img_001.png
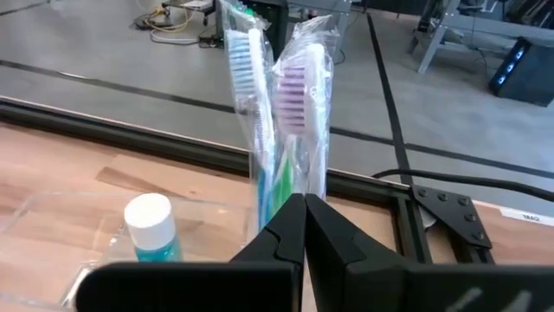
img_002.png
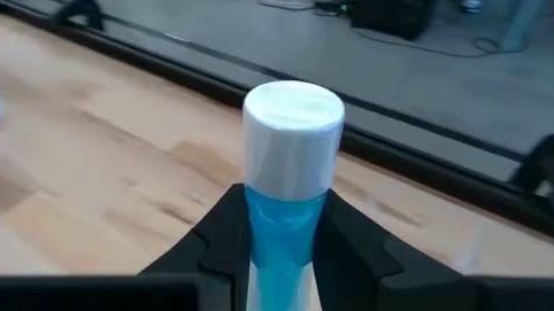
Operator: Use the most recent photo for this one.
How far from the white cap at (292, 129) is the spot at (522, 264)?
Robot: About 28.8 cm.
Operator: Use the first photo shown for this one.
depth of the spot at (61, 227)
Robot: About 23.3 cm.
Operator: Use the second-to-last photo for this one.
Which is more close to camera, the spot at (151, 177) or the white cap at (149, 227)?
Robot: The white cap at (149, 227).
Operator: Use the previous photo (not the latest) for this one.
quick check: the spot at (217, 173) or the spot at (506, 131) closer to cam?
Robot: The spot at (217, 173).
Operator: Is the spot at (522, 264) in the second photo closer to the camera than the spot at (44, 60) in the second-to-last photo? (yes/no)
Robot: Yes.
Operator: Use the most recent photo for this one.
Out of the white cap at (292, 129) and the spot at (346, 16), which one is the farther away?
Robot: The spot at (346, 16).
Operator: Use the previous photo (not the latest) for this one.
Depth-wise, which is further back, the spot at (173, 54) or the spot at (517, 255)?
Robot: The spot at (173, 54).
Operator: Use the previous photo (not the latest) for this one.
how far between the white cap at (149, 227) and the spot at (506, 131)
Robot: About 284.1 cm.
